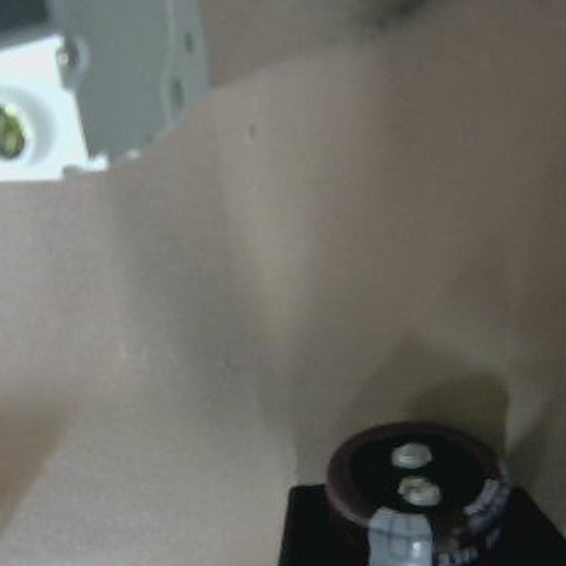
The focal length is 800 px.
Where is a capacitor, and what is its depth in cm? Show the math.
Pixel: (419, 492)
Opposite edges: (337, 542), (497, 542)
Span in the image = 497 − 337 = 160 px
Actual span ≈ 2.5 cm
Distance from the camera = focal length × actual span / span in the image = 800 × 2.5 / 160 = 12.5 cm
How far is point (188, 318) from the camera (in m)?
0.15
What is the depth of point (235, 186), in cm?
13.7
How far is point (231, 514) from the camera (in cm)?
16.5
